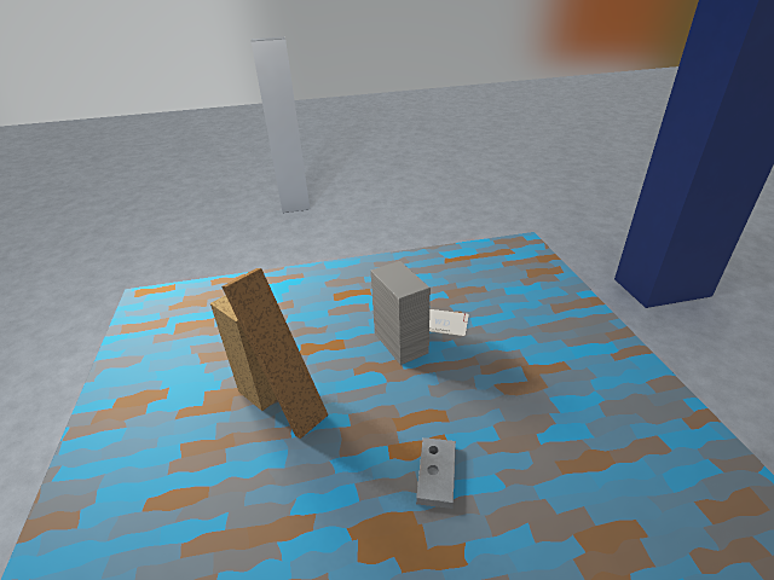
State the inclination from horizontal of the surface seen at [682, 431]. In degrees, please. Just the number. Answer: 0
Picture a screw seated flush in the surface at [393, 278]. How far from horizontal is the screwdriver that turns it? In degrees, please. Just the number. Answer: 90
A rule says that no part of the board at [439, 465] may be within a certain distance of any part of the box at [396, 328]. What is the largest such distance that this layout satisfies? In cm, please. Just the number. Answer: 13.1
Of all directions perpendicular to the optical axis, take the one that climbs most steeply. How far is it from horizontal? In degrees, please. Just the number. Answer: 54
